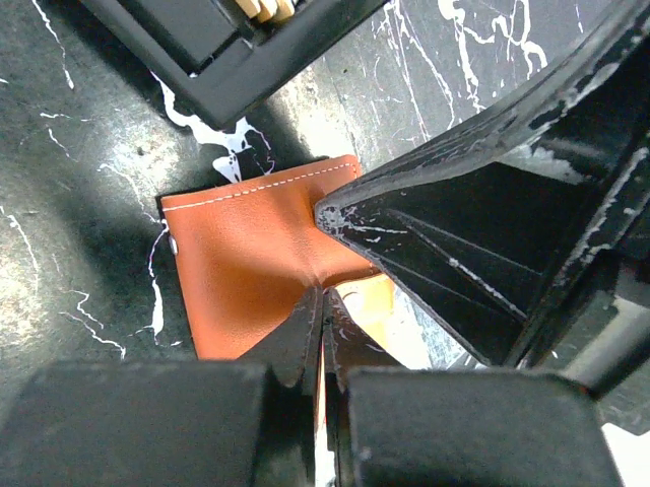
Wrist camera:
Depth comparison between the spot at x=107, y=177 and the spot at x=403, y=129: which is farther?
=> spot at x=403, y=129
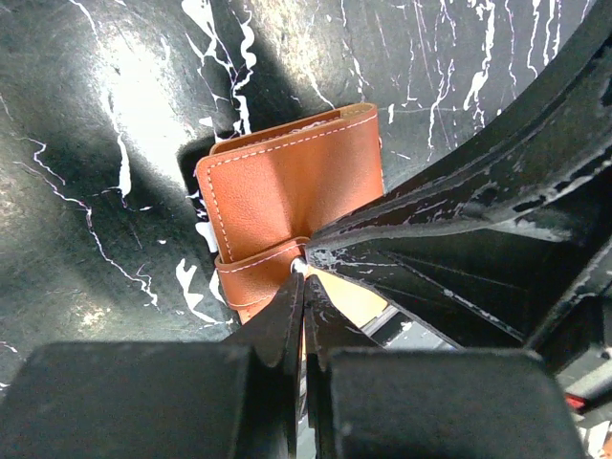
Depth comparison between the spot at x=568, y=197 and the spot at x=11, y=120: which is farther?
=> spot at x=11, y=120
